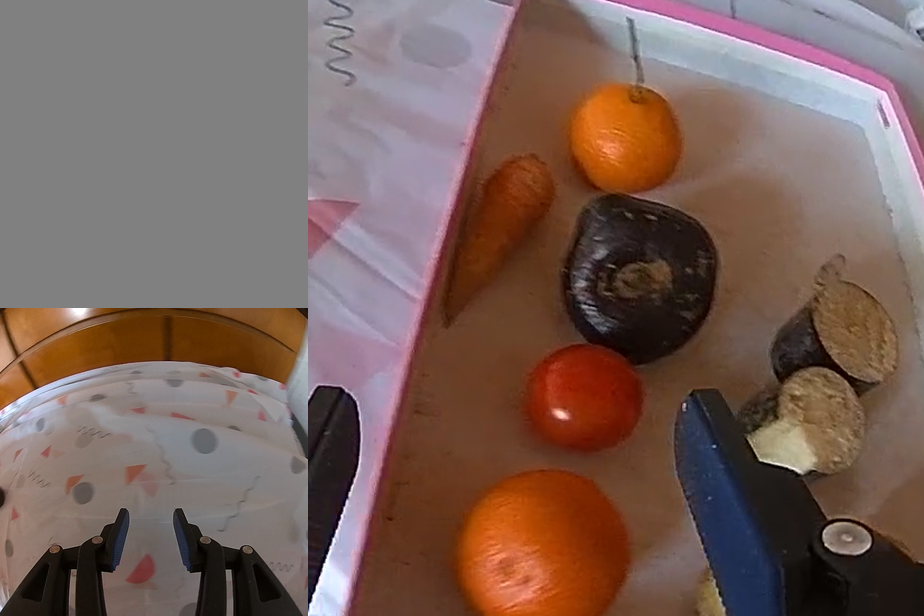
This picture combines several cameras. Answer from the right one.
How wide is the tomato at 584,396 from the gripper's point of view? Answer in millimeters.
About 32 millimeters, judging by the image.
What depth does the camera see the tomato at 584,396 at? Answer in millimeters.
170 millimeters from the camera.
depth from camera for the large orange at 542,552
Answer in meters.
Estimated at 0.135 meters.
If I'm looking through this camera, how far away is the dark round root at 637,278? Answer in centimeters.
Estimated at 19.5 centimeters.
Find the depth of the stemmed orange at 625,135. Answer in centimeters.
That's 23.1 centimeters.
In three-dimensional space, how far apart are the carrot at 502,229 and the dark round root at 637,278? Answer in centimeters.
My estimate is 4.5 centimeters.
